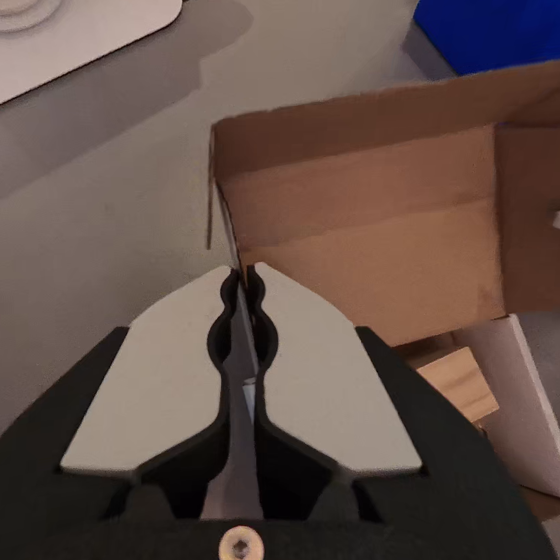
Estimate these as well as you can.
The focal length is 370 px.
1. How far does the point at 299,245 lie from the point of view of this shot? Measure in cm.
17.4 centimetres.
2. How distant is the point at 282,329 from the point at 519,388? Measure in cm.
Estimated: 18.4 centimetres.
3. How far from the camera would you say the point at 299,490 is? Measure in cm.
The depth is 7.1 centimetres.
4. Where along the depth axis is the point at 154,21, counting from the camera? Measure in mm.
It's roughly 284 millimetres from the lens.
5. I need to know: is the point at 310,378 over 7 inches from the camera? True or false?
False.
